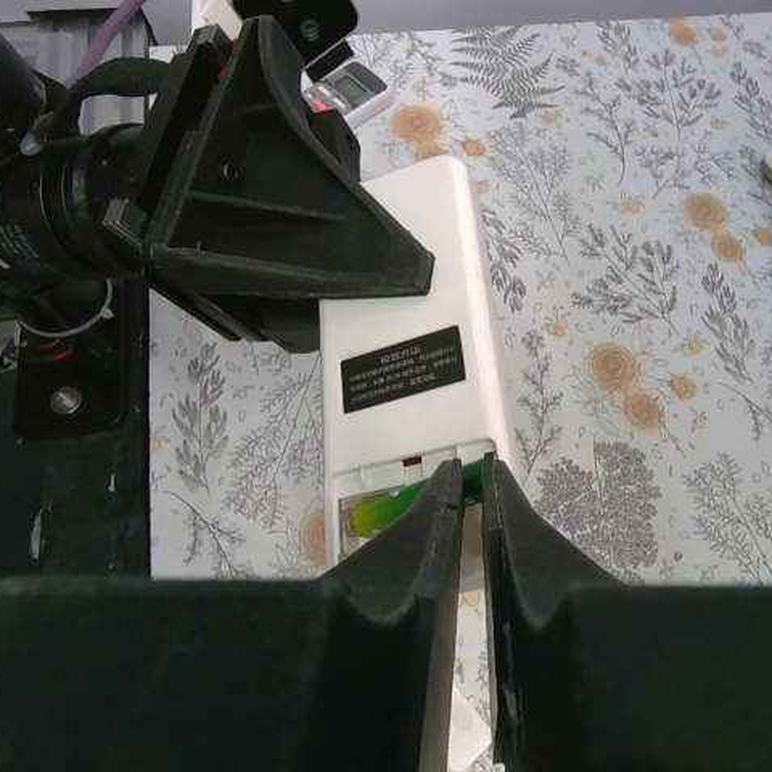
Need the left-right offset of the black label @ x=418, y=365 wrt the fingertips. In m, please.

left: 0.015 m

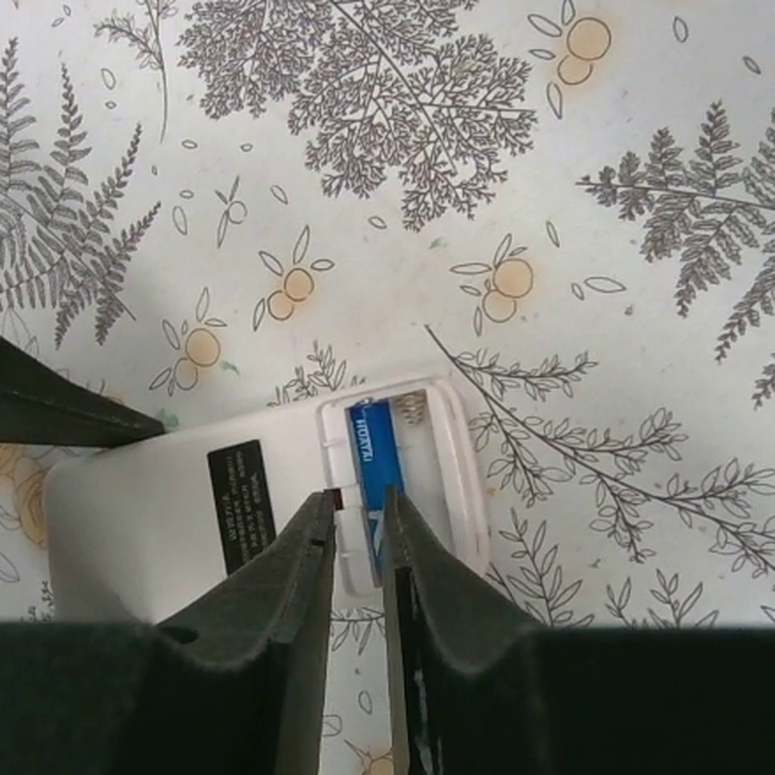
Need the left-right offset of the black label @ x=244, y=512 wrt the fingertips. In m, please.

left: 0.030 m

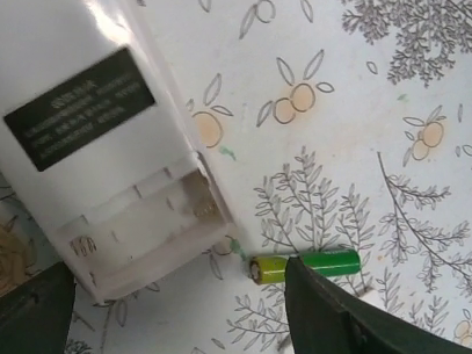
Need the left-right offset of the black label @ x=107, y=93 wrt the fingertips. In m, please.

left: 0.019 m

